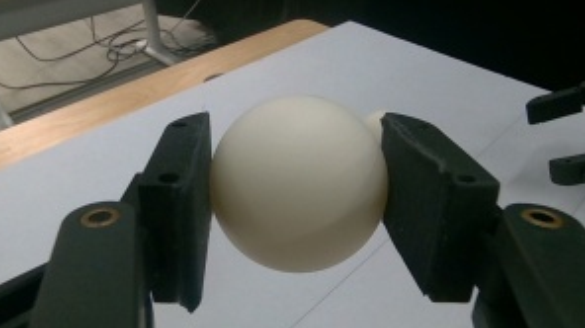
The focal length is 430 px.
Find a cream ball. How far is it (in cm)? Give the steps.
Position in the image: (299, 174)
Edges: (298, 97), (298, 271)
Apparent size = 271 - 97 = 174 px
Physical size ≈ 4.4 cm
Depth = focal length · physical size / apparent size = 430 · 4.4 / 174 = 10.9 cm
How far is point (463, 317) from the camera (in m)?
0.284
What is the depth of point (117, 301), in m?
0.059
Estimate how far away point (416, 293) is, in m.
0.297
